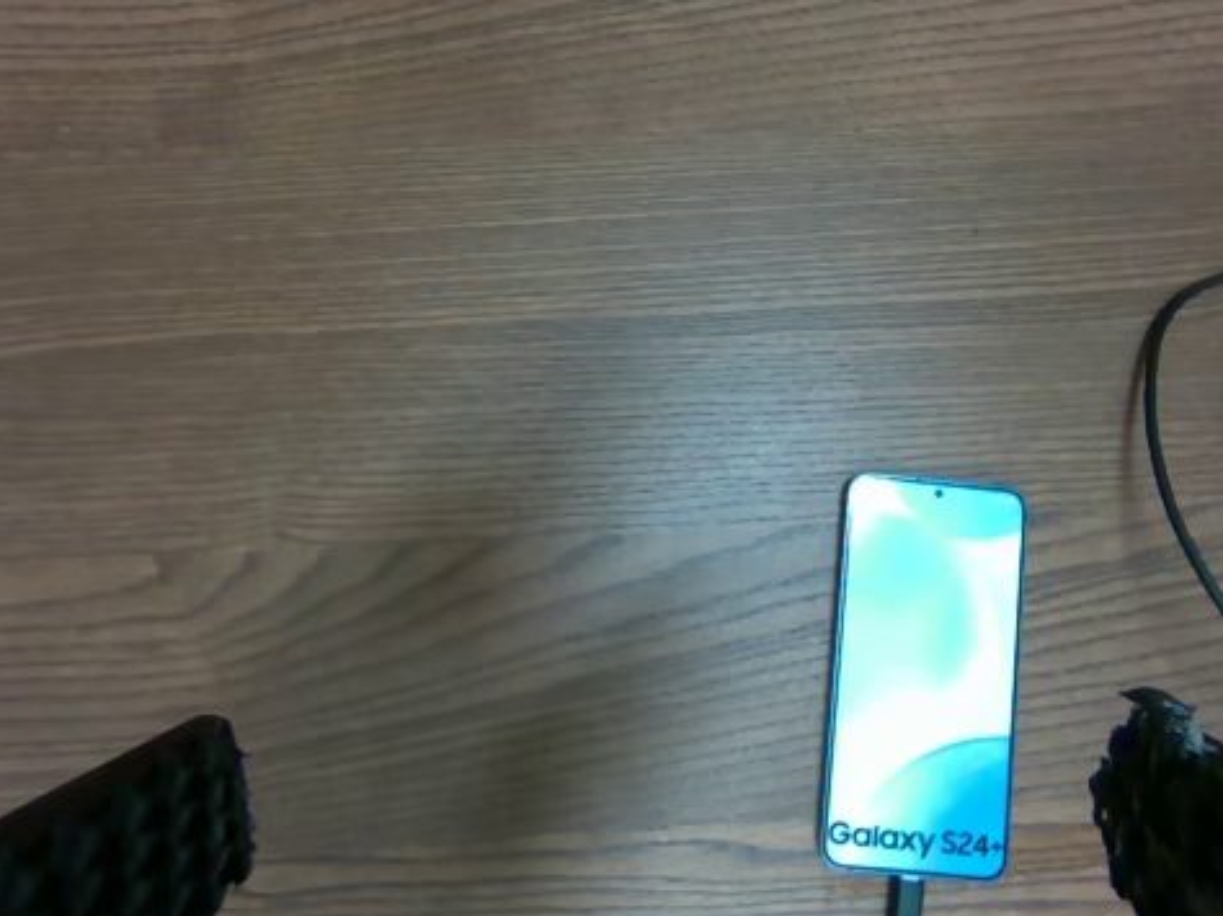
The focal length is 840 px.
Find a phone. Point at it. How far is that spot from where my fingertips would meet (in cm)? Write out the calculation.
Where the fingertips would meet: pixel (641, 763), depth ≈ 9.5 cm
Phone: pixel (924, 659), depth ≈ 34.1 cm
Forward = object depth - fingertip depth = 34.1 - 9.5 = 24.6 cm
Right of the fingertips ≈ 11.3 cm
Down from the fingertips ≈ 4.5 cm
Straight-line distance = sqrt(forward^2 + right^2 + down^2) = sqrt(24.6^2 + 11.3^2 + 4.5^2) = 27.4 cm
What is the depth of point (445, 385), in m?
0.352
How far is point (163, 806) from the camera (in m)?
0.075
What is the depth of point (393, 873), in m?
0.332
